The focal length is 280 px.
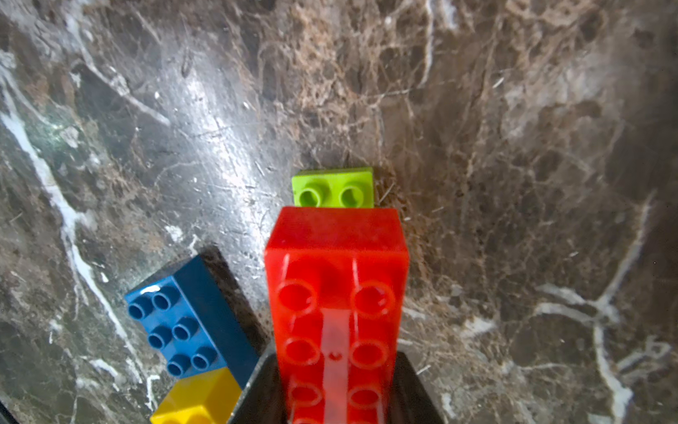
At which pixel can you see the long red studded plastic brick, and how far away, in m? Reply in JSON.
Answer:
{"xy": [336, 237], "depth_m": 0.065}

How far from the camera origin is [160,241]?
0.465ft

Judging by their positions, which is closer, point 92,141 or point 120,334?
point 92,141

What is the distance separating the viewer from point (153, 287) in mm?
126

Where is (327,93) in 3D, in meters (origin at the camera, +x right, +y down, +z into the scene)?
(-0.005, -0.042, 0.107)

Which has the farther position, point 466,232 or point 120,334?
point 120,334

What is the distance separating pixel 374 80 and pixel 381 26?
0.054 feet

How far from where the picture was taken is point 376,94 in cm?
10.5

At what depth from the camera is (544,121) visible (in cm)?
9.9

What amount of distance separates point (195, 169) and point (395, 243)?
10.2cm

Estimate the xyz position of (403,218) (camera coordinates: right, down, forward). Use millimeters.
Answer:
(27, 3, 118)

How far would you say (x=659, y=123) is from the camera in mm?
94

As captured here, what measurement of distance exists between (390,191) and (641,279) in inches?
4.04

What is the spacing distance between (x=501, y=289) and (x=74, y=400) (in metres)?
0.283

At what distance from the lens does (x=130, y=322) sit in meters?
0.164

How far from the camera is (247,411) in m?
0.070

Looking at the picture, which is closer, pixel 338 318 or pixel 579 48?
pixel 338 318

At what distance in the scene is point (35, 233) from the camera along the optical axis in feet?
0.505
